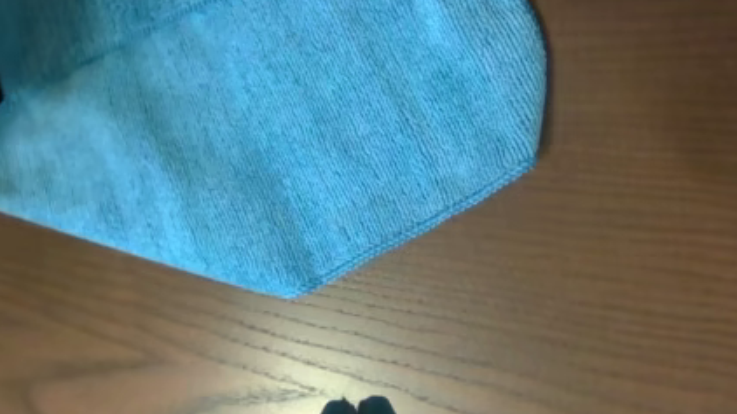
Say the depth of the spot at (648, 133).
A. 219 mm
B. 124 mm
A
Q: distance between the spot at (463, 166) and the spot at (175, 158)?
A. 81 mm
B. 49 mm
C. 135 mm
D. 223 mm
C
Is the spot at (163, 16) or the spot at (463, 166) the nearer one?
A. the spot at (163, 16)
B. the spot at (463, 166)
B
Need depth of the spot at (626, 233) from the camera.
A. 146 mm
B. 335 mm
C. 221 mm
C
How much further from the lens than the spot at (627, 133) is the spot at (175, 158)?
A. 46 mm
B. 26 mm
A
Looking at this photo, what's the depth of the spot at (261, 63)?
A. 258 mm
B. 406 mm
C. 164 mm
A
